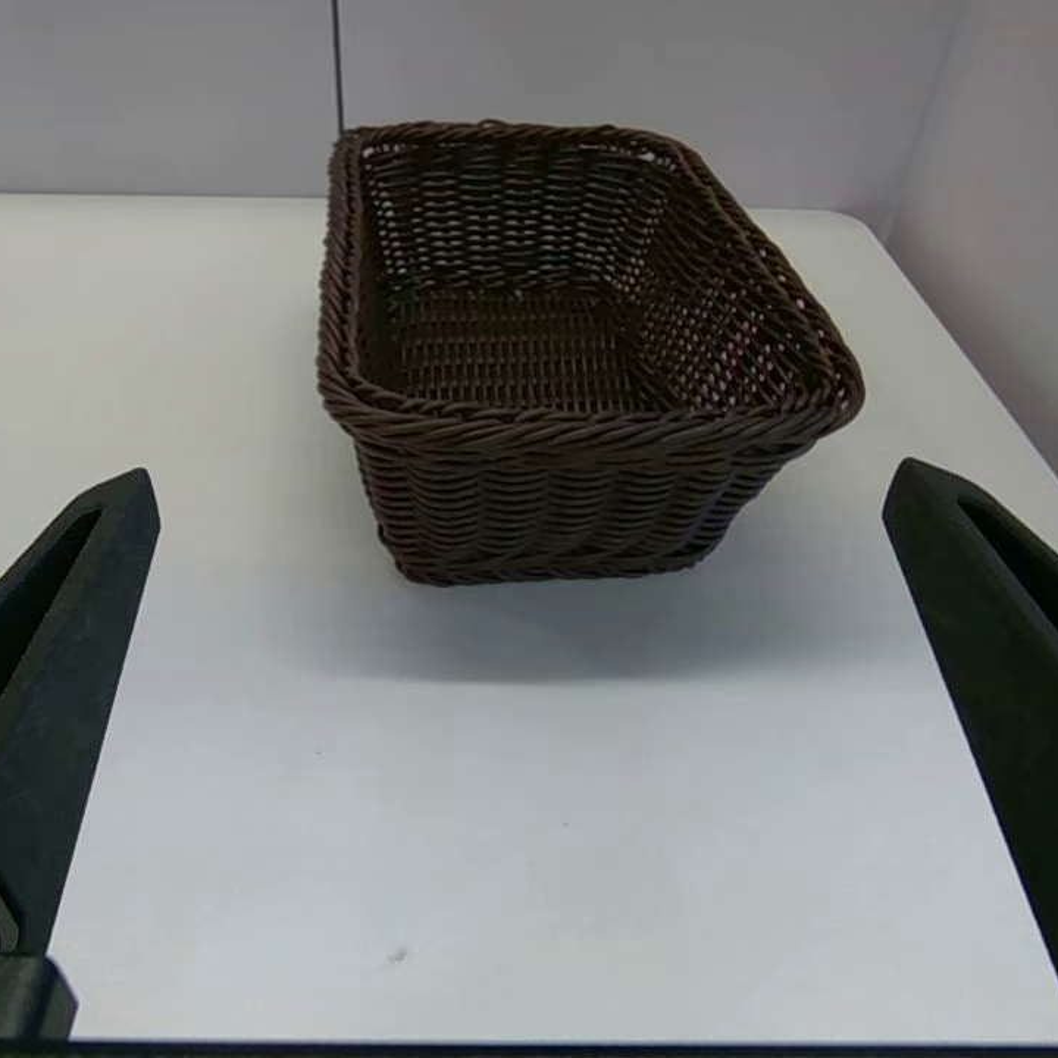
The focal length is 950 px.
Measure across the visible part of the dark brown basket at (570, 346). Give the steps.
True size ≈ 19.7 cm
Edge pixels: (317, 356), (846, 345)
Size in pixels = √((846 - 317)² + (356 - 345)²) = 529 px
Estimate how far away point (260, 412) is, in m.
0.49
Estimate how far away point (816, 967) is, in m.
0.27
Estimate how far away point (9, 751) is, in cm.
8.1
